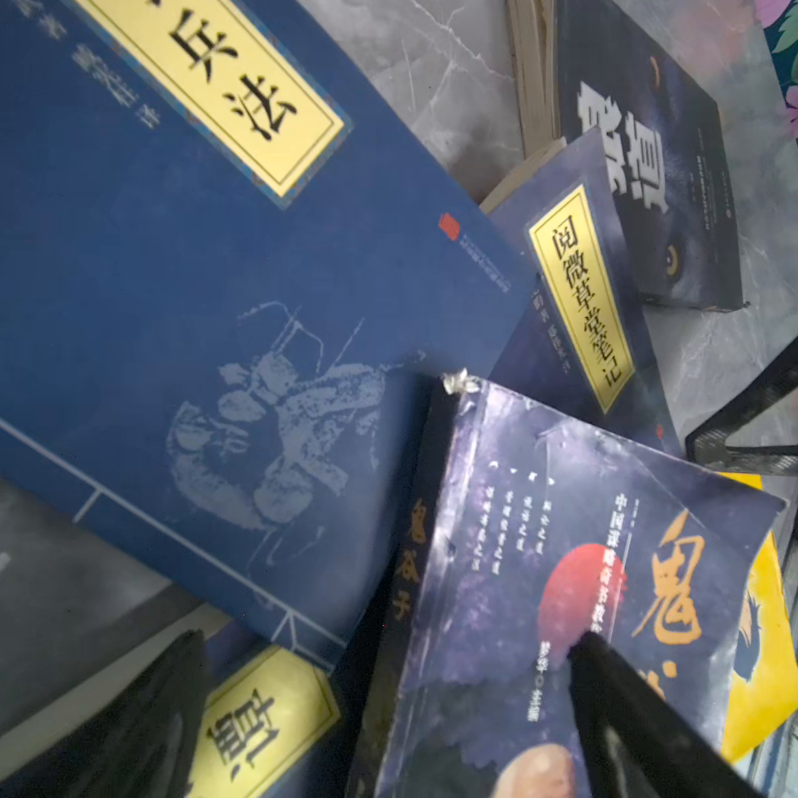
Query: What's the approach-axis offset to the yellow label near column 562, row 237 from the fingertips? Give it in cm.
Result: 12.6 centimeters
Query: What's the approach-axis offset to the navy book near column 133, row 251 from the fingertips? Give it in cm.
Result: 4.1 centimeters
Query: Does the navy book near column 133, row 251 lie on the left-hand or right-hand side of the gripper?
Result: left
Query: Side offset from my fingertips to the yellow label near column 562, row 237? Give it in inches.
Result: right 2.6 inches
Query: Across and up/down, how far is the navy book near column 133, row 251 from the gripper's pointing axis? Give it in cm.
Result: left 5.9 centimeters and up 7.1 centimeters
